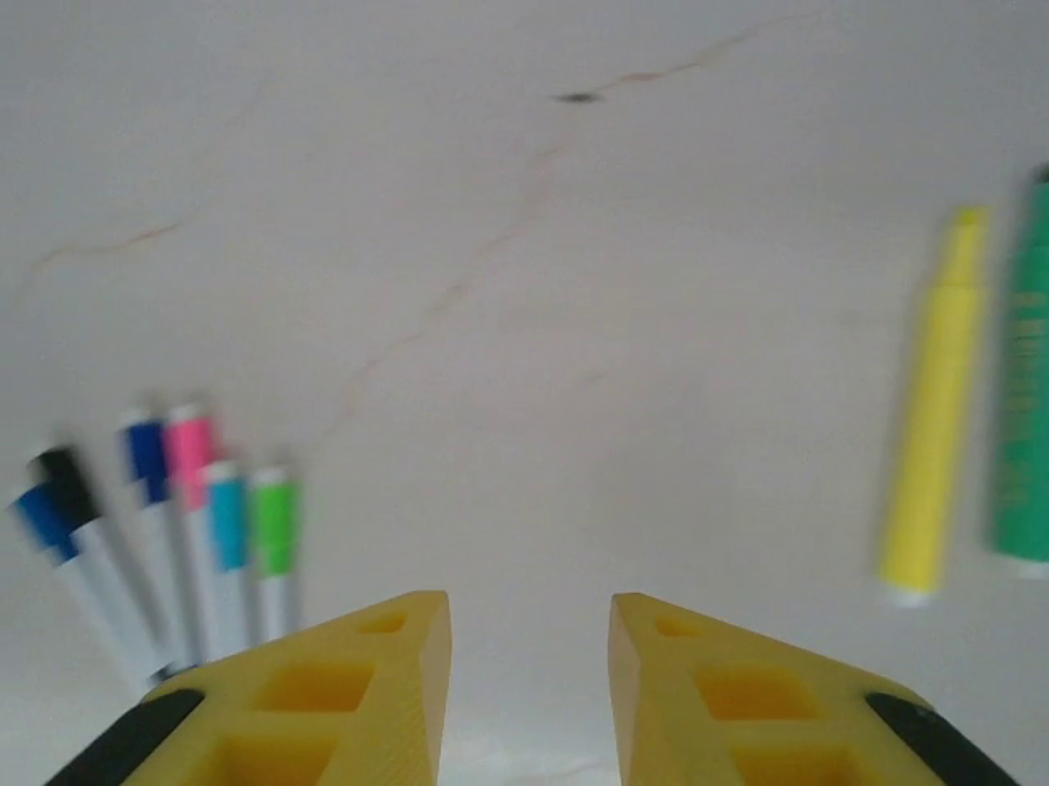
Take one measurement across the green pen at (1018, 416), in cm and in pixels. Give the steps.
Physical span: about 10.0 cm
Edges: (1018, 234), (1018, 562)
Span in pixels = 562 - 234 = 328 px
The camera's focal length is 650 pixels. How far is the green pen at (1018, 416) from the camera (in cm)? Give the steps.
Distance from the camera = focal length * physical span / span in pixels = 650 * 10.0 / 328 = 19.8 cm
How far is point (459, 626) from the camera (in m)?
0.238
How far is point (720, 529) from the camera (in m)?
0.218
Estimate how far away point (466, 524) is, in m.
0.237
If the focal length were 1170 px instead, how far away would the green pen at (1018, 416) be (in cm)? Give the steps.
Distance from the camera = focal length * physical span / span in pixels = 1170 * 10.0 / 328 = 35.7 cm
